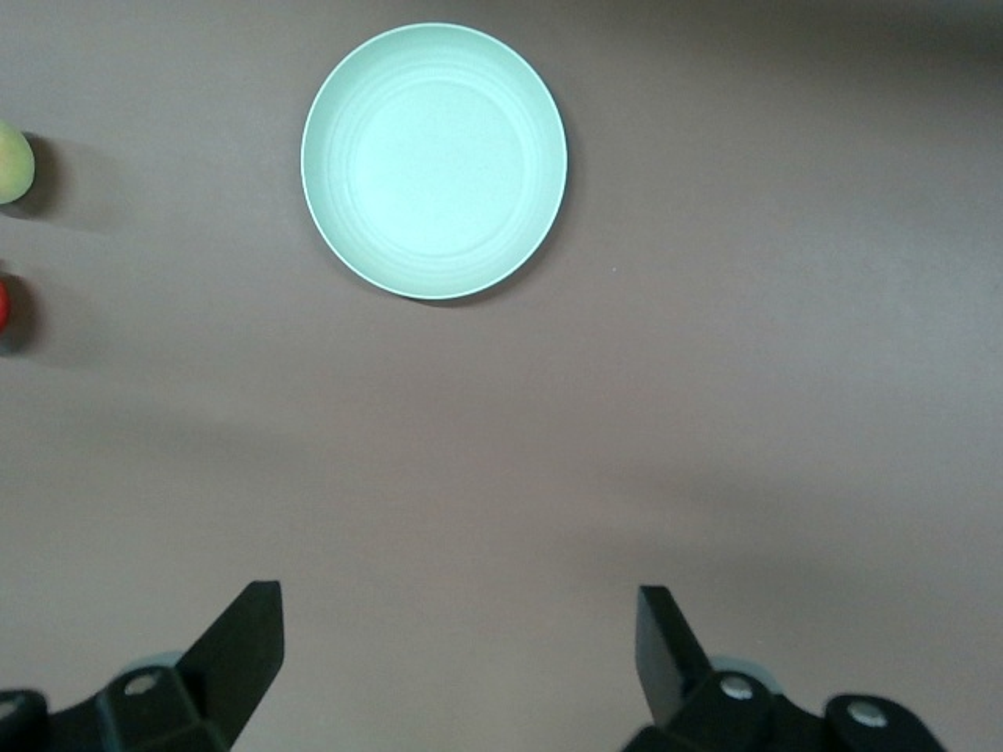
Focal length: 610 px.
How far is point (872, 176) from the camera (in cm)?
51.7
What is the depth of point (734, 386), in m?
0.547
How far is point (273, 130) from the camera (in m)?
0.540
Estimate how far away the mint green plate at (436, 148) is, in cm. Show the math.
Real size: about 22.9 cm
Edge pixels: (301, 161), (566, 161)
Size in pixels = 566 - 301 = 265 px
Depth = focal length * real size / size in pixels = 610 * 22.9 / 265 = 52.7 cm
